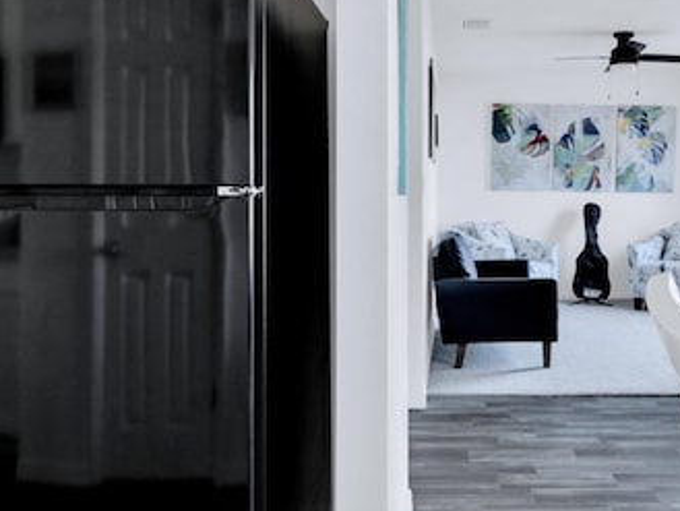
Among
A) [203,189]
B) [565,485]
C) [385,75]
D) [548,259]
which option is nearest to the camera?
[203,189]

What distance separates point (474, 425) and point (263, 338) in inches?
87.9

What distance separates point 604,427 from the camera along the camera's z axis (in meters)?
3.28

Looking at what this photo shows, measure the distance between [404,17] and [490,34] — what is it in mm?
3464

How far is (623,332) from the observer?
5413mm

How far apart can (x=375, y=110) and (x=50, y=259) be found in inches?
29.5

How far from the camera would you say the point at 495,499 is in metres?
2.60

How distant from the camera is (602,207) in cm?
709

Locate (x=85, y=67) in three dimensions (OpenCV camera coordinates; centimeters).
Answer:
(-46, -35, 137)

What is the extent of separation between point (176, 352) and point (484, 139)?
6.25 meters

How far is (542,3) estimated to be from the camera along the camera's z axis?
4387mm

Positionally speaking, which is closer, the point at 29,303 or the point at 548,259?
the point at 29,303

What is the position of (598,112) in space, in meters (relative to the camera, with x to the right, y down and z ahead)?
(2.73, -1.51, 7.01)

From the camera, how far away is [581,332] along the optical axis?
5.48 meters

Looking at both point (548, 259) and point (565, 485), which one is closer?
point (565, 485)

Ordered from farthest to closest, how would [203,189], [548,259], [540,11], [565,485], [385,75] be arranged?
[548,259], [540,11], [565,485], [385,75], [203,189]

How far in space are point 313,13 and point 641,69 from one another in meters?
5.70

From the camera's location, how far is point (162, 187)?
138 cm

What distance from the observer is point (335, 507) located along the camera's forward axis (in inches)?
68.3

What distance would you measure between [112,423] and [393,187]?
83cm

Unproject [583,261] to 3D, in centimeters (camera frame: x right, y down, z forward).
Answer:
(249, 7, 686)

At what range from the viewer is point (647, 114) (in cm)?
693

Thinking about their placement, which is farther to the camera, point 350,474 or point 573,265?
point 573,265
